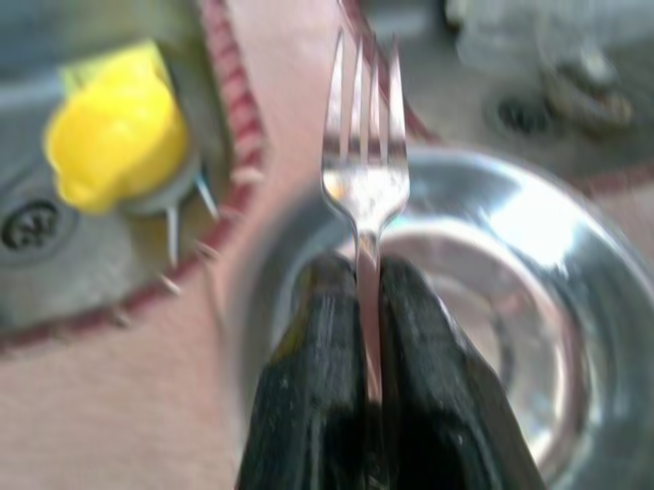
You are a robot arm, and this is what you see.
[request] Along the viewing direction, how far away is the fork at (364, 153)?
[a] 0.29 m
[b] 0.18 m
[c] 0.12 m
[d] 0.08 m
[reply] c
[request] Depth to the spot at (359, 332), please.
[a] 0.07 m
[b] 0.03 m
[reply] a
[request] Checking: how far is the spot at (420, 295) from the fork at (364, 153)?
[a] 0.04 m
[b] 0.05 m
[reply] b
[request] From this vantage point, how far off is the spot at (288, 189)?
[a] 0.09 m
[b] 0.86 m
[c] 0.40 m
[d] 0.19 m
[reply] d
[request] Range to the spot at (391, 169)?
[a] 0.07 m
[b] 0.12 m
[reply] b
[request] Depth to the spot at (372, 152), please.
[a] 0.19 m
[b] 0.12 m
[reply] b
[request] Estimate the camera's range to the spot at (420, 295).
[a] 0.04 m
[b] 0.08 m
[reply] b
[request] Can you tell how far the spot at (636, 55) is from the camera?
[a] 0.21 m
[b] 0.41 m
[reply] b
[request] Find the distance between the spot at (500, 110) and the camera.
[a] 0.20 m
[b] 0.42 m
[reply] b
